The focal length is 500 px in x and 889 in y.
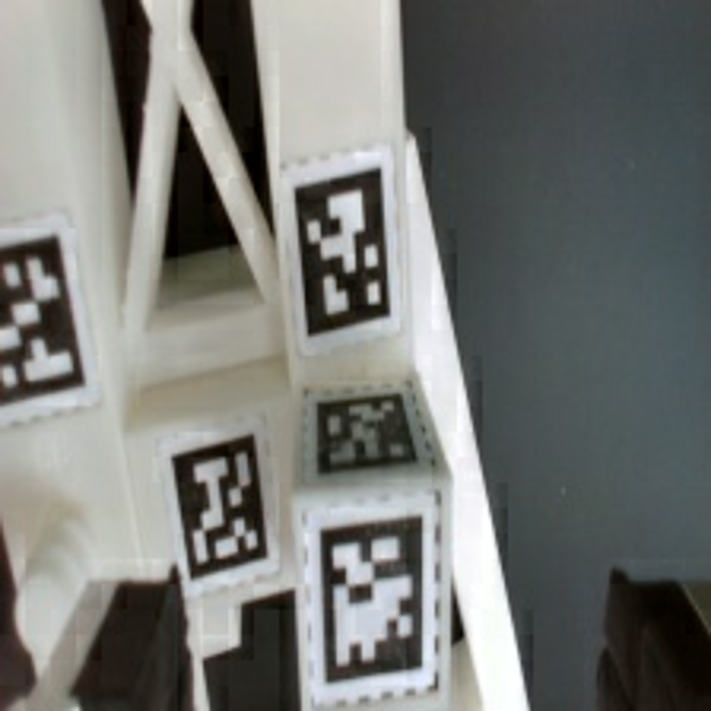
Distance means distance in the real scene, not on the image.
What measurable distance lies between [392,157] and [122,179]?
6.9 centimetres

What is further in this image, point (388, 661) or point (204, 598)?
point (204, 598)

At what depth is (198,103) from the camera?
11.6 cm

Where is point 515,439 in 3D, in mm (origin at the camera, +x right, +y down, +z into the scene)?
(76, 25, 244)

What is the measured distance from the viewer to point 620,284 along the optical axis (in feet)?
0.77

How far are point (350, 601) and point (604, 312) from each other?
0.18 meters

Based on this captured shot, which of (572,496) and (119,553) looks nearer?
(119,553)

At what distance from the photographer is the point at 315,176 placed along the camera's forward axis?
111 mm

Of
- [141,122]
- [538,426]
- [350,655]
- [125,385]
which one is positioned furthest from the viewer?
[538,426]

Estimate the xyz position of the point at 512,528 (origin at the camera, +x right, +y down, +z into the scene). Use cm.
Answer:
(7.7, 5.1, 25.4)

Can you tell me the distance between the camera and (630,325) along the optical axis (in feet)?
0.78

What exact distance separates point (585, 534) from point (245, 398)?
20.5 cm

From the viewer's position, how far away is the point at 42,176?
0.347ft

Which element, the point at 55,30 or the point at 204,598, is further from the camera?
the point at 204,598

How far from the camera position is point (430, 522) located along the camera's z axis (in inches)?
3.77

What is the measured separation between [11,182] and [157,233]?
0.03m

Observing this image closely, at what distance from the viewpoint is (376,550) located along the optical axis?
0.10 meters

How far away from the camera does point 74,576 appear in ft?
0.39

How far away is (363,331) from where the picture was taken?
11.8 centimetres

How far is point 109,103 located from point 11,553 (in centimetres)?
6.6

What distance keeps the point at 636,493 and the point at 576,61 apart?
0.423 feet

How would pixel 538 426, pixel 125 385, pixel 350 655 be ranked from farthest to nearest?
1. pixel 538 426
2. pixel 125 385
3. pixel 350 655

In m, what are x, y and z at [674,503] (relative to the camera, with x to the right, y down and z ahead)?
(0.163, 0.045, 0.262)
